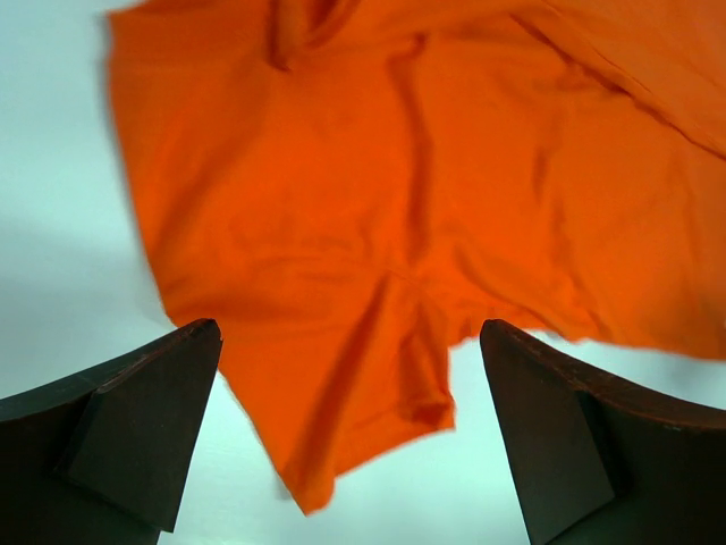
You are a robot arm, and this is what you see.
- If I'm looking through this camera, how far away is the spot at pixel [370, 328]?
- 30 centimeters
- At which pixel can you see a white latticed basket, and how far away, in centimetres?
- I don't see the white latticed basket anywhere in the frame.
